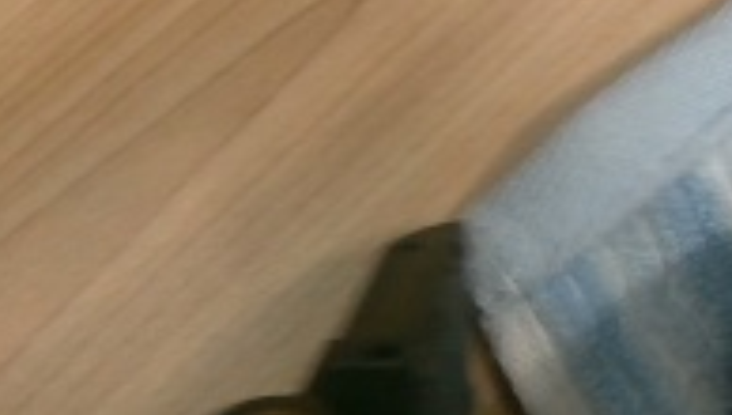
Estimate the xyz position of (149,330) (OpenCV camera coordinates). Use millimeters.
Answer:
(-32, 19, 133)

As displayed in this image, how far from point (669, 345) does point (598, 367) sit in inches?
0.40

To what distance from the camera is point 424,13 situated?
134mm

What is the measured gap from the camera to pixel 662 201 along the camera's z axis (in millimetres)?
105

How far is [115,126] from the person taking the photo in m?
0.140

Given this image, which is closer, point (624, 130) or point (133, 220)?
point (624, 130)

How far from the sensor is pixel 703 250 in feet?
0.341

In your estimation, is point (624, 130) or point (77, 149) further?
point (77, 149)

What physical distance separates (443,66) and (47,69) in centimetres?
6.3

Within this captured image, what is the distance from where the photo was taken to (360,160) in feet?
0.433

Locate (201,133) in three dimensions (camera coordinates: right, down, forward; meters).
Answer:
(-0.025, -0.011, 0.137)

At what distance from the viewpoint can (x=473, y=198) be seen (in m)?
0.112

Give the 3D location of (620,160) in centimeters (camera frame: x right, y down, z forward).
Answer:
(3.4, -0.7, 10.7)

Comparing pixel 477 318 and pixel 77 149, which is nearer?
pixel 477 318

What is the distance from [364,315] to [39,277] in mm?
71

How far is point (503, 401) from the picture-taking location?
10.9cm

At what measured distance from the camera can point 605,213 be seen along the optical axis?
0.107 meters

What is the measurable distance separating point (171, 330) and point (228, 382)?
1.2 centimetres

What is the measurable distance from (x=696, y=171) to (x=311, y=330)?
2.45 inches

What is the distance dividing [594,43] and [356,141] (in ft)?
0.134

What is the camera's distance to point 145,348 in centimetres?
13.3
